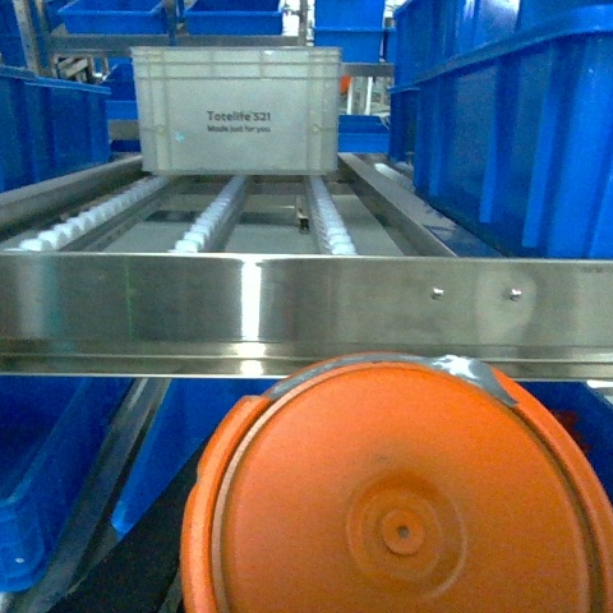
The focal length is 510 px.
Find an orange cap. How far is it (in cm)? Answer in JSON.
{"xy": [402, 497], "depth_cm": 6.5}
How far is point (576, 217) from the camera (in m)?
0.356
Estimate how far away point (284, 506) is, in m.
0.064
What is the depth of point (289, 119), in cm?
94.7
